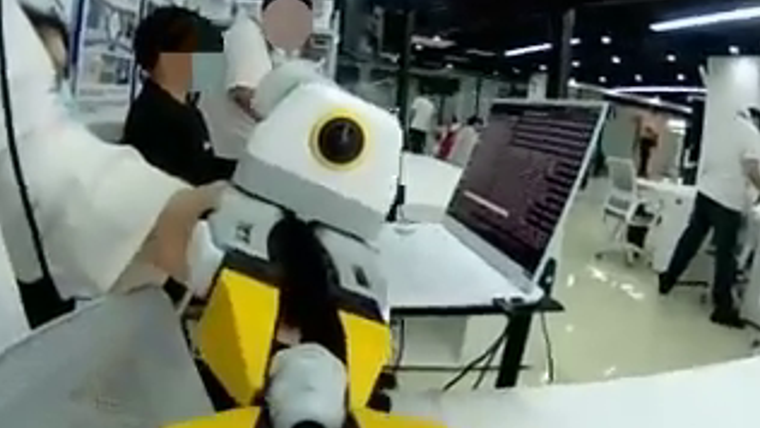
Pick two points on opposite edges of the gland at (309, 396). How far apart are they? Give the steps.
Physical size ≈ 2.0 cm
Edge pixels: (265, 396), (345, 396)
Size in pixels = 345 - 265 = 80 px
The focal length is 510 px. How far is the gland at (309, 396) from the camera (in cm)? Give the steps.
Distance from the camera = focal length × physical size / size in pixels = 510 × 2.0 / 80 = 12.8 cm
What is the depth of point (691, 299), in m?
3.019
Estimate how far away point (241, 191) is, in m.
0.246
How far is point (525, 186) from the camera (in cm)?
64.4
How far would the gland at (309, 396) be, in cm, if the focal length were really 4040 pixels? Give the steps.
Distance from the camera = focal length × physical size / size in pixels = 4040 × 2.0 / 80 = 101.0 cm
